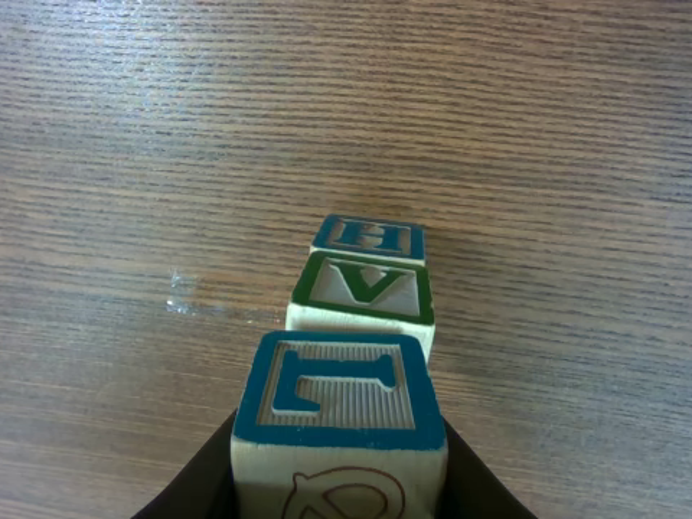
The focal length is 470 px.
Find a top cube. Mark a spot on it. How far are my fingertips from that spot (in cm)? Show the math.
Where the fingertips would meet: pixel (337, 429), depth ≈ 9.5 cm
Top cube: pixel (364, 237), depth ≈ 12.6 cm
Forward = object depth − fingertip depth = 12.6 − 9.5 = 3.1 cm
Right of the fingertips ≈ 0.7 cm
Down from the fingertips ≈ -4.0 cm
Straight-line distance = √(forward² + right² + down²) = √(3.1² + 0.7² + (-4.0)²) = 5.1 cm
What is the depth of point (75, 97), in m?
0.142
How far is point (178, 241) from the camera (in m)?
0.157
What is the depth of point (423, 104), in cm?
13.3
